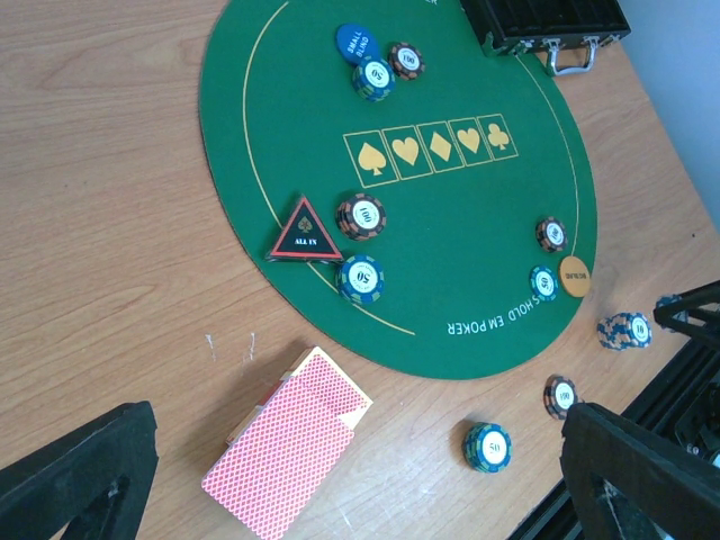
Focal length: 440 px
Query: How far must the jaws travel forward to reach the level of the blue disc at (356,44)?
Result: Around 16.9 in
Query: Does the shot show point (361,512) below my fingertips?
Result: Yes
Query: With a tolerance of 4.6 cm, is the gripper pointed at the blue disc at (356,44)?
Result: No
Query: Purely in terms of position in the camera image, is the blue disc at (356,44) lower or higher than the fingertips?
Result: Higher
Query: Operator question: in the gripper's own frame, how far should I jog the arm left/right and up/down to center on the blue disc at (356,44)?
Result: 0.1 in left, then 3.7 in up
